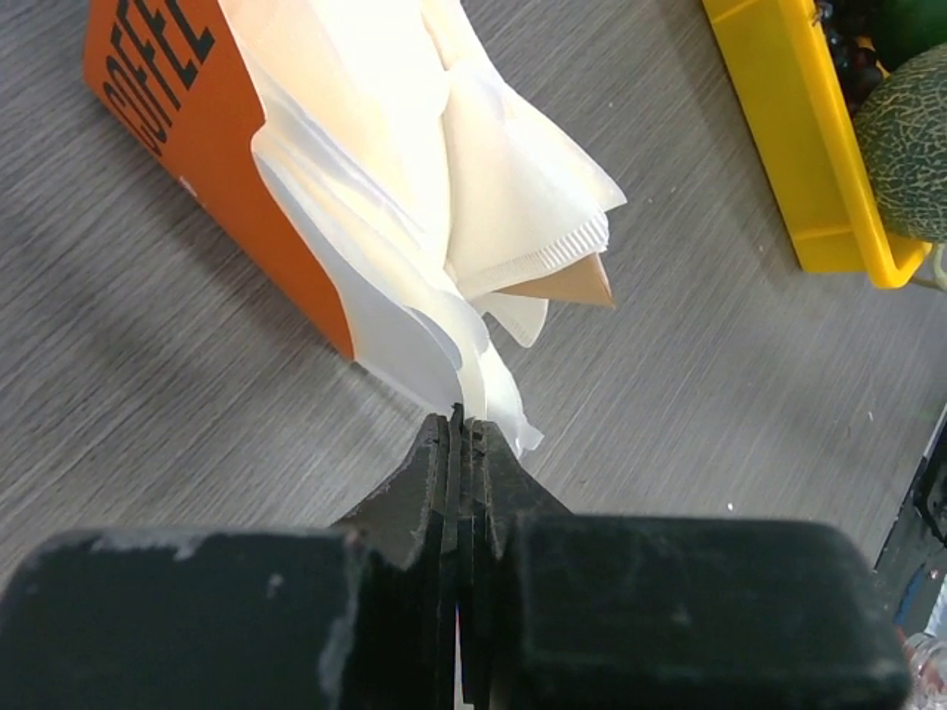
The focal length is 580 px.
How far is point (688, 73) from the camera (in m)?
0.349
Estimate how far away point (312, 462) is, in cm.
23.7
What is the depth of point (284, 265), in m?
0.180
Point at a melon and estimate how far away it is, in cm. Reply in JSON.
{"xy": [903, 119], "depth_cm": 31.6}
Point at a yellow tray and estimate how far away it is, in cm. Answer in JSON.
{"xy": [771, 40], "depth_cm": 32.5}
